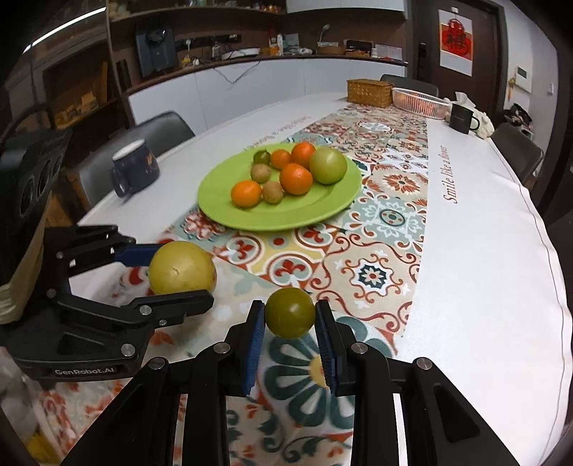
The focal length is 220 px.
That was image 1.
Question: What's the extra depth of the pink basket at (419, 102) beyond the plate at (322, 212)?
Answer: That's about 36.4 centimetres.

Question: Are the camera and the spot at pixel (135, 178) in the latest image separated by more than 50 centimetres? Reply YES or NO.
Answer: NO.

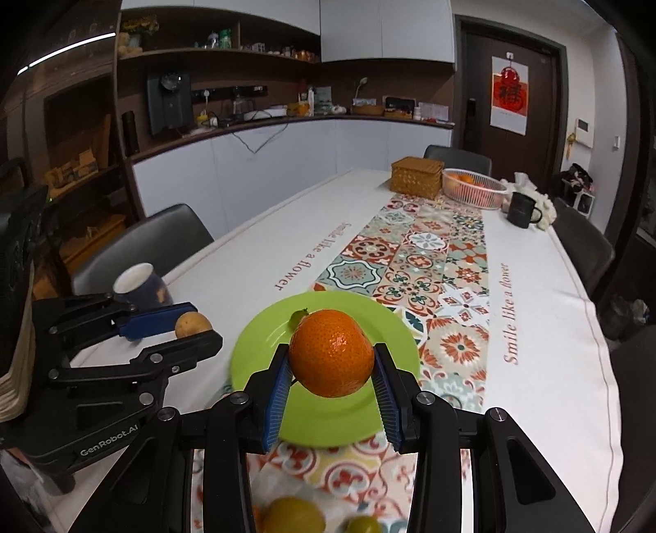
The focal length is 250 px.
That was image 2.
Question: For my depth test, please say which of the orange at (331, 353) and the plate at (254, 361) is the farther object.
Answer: Farther: the plate

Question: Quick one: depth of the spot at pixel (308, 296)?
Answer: About 36.2 centimetres from the camera.

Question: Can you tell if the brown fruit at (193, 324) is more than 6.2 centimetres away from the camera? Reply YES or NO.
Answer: YES.

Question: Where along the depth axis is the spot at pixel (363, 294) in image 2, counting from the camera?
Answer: Around 39.3 centimetres.

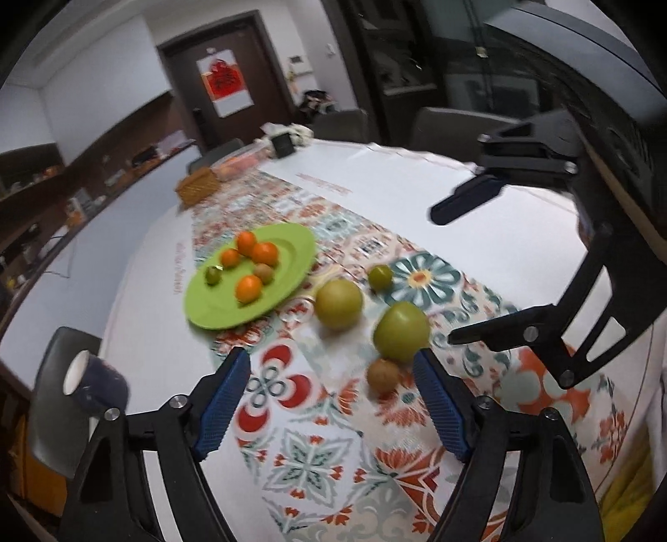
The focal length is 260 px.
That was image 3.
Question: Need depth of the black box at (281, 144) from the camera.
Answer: It's roughly 87.4 centimetres from the lens.

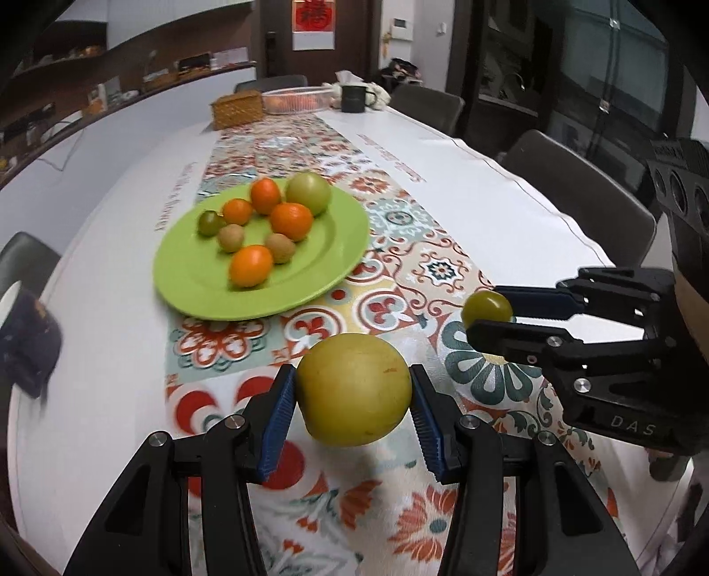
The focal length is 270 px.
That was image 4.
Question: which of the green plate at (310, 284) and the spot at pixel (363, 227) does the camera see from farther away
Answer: It's the spot at pixel (363, 227).

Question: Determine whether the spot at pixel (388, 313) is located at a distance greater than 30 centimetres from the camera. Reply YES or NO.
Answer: NO.

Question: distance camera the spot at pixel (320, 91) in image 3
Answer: I'd say 183.1 centimetres.

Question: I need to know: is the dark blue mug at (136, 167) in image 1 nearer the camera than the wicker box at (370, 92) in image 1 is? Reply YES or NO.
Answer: YES.

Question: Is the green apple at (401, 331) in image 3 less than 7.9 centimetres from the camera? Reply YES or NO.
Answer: NO.

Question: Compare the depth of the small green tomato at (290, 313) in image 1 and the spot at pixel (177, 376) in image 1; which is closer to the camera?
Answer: The spot at pixel (177, 376) in image 1.

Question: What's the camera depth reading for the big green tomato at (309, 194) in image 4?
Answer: Approximately 25.4 centimetres.

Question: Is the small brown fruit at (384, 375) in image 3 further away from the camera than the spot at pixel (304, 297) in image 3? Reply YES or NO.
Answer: NO.

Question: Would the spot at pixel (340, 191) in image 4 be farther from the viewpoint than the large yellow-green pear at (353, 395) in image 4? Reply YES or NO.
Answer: YES.

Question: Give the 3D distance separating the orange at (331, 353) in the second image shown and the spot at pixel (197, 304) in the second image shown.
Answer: Straight line: 36.7 centimetres.

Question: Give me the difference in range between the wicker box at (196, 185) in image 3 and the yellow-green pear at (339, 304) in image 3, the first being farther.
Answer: Depth difference is 58.8 centimetres.

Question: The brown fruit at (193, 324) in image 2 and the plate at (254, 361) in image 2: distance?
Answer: Roughly 14.9 centimetres in a straight line.

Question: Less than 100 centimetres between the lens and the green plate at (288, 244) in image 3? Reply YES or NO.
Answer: YES.

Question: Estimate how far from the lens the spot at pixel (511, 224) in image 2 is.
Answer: 63.4 centimetres from the camera.

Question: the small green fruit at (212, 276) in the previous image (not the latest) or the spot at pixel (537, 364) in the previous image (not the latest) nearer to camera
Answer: It's the spot at pixel (537, 364) in the previous image (not the latest).

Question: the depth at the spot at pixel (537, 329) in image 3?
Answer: 8.3 centimetres.

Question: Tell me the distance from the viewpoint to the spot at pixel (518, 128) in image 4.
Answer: Its depth is about 169.0 centimetres.

